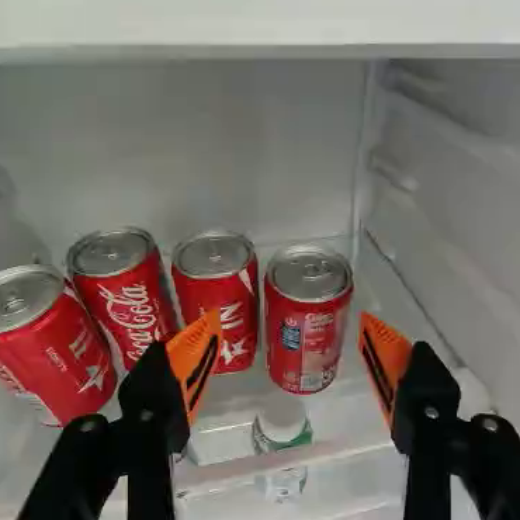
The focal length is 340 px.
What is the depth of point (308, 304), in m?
0.195
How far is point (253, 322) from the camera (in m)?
0.244
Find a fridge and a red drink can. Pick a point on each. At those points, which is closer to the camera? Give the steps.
Fridge: at (165, 142), depth ~ 34.1 cm
Red drink can: at (309, 325), depth ~ 20.2 cm
Compare the depths: 20.2 < 34.1
Closer: red drink can
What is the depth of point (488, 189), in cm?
22.9
